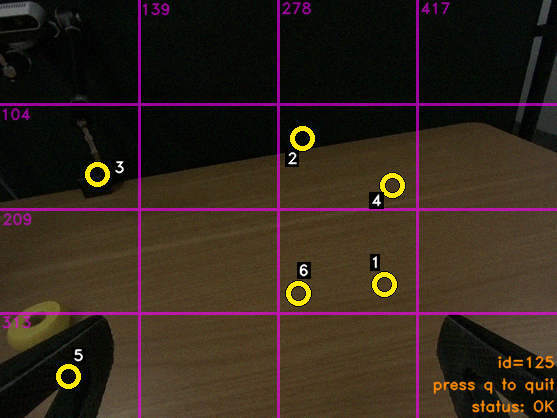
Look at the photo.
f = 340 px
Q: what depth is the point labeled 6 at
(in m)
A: 0.319
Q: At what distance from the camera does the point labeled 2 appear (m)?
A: 0.757
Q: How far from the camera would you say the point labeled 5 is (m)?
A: 0.076
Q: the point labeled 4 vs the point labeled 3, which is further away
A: point labeled 3
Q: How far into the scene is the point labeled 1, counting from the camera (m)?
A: 0.316
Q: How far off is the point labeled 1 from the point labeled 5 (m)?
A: 0.283
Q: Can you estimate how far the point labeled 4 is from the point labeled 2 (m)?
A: 0.325
